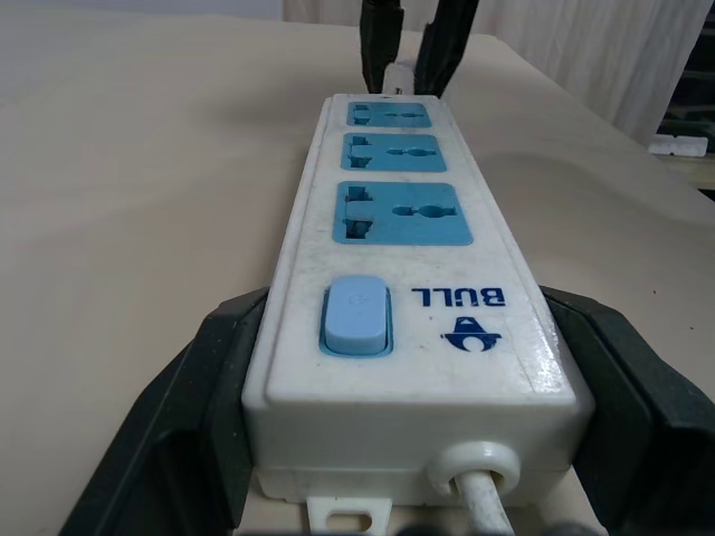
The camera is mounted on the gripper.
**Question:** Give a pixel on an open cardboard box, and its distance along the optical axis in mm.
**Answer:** Not in view

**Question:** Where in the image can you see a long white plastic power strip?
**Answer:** [409, 324]

